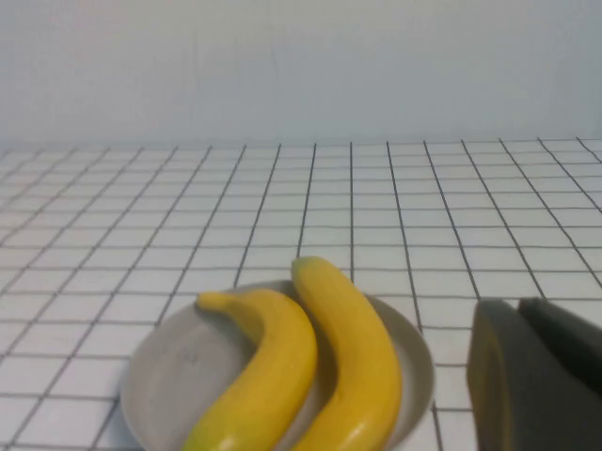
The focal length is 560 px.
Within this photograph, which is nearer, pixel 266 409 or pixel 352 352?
pixel 266 409

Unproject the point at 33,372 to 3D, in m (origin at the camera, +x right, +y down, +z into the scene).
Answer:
(-0.167, 0.091, 0.369)

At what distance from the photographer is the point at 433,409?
13.31 inches

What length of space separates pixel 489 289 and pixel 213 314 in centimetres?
21.7

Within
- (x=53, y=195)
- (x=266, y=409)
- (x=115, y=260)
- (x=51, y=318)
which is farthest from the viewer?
(x=53, y=195)

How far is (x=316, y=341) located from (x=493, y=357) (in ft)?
0.850

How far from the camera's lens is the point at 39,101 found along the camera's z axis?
2.432 ft

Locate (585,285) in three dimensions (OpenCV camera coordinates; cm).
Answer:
(23.3, 4.3, 45.5)

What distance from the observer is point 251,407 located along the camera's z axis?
282mm

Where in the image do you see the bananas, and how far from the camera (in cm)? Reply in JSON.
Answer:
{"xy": [353, 357], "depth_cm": 32.3}

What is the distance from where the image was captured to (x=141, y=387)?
0.347 m

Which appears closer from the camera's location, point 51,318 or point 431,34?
point 51,318

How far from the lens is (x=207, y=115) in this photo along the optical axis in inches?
28.80

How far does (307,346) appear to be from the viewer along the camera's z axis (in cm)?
33.0

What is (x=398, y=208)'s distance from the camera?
1.887ft

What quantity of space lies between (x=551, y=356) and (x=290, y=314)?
27.2 cm

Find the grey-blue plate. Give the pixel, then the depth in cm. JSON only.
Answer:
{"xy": [174, 377], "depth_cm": 36.1}

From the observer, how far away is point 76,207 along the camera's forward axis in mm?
591

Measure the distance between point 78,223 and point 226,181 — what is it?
164 mm
